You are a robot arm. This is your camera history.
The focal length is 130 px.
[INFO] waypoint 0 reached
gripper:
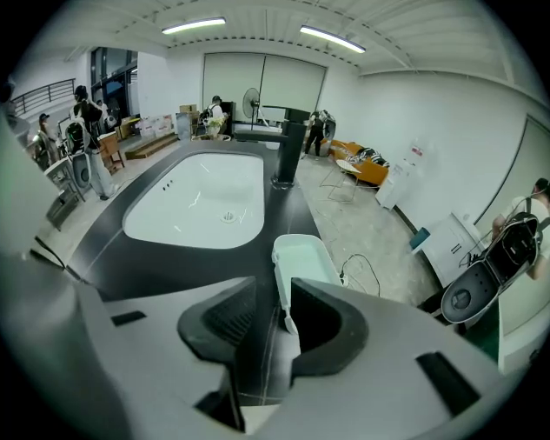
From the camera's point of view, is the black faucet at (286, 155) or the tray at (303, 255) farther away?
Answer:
black faucet
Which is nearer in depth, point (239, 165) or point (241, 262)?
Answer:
point (241, 262)
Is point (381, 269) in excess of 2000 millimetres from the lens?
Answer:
no
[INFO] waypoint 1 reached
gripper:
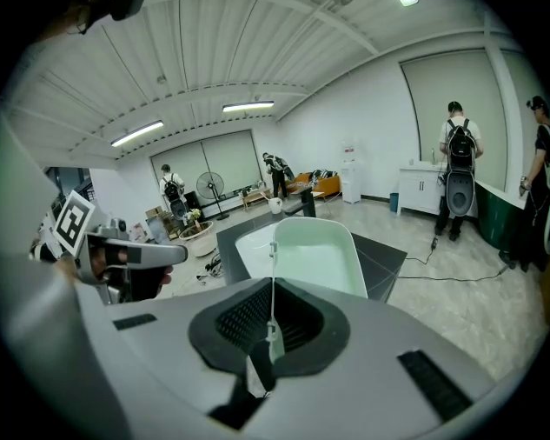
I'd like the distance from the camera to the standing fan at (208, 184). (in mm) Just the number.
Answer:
3584
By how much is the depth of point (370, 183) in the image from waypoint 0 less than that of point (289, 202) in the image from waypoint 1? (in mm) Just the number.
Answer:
1182
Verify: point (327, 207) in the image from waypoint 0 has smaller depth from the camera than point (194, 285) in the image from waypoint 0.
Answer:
no
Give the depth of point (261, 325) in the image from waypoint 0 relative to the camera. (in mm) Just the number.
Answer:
125
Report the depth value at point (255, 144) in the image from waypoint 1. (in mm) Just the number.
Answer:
4170
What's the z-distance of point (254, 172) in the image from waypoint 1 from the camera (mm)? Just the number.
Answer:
4529
